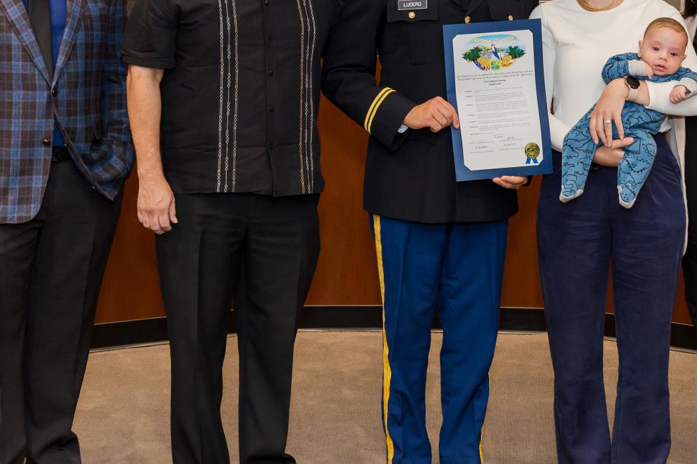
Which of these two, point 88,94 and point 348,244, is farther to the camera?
point 348,244

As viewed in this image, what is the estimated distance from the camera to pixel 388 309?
308 cm

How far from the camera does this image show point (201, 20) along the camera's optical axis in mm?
2846

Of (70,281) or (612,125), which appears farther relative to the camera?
(70,281)

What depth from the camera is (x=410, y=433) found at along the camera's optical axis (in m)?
3.10

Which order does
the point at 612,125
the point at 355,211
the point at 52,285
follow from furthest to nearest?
the point at 355,211 > the point at 52,285 > the point at 612,125

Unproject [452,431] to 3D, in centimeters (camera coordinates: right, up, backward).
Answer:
(29, -56, -313)

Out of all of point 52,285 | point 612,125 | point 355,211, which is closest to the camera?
point 612,125

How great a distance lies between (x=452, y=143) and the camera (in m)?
2.90

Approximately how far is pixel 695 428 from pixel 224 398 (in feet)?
5.49

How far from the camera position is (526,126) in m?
2.82

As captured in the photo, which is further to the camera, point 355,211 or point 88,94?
point 355,211

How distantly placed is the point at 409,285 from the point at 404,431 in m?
0.41

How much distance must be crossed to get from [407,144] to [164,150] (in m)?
0.64

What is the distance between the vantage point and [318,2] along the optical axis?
2968 millimetres

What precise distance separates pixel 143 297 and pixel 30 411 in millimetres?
1619

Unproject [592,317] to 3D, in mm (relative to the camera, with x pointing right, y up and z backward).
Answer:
(657, -232, -2959)

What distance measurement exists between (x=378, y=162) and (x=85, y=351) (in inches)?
42.2

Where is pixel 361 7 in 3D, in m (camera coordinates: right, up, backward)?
(0.03, 0.60, -2.94)

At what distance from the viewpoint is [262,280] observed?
3.06 meters

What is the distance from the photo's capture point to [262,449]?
3148 mm

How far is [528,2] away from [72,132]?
4.27 feet

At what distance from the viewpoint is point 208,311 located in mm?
3051
